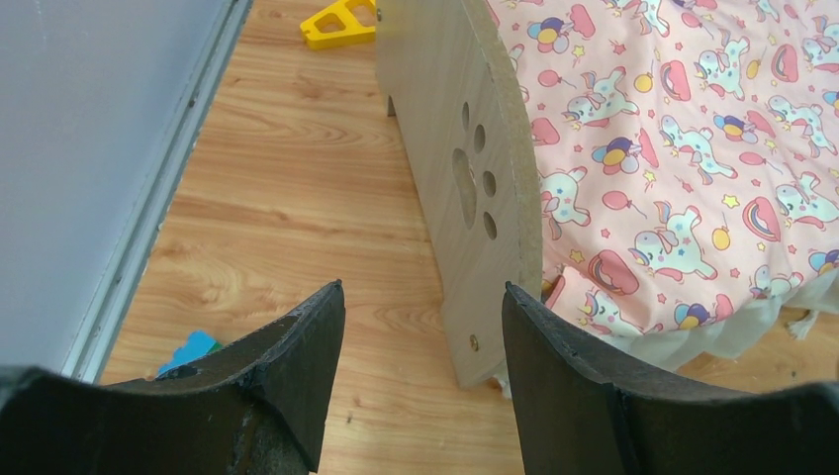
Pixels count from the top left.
> Is 20cm more than the distance from the fingertips to the pink unicorn-print quilt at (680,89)? Format: JSON
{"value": false}
